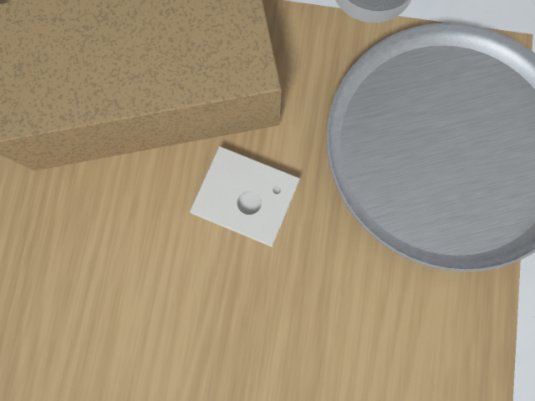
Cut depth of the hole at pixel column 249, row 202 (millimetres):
8
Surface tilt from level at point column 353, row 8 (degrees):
90
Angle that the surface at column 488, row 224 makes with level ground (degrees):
0
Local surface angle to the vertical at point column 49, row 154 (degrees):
0
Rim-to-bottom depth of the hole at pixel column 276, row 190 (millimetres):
3
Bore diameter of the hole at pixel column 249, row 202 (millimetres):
17
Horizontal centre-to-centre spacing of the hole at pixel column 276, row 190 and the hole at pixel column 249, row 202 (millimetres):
21
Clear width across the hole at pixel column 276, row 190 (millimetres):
6
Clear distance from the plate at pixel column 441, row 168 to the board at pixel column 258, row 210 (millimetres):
21
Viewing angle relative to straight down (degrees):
11
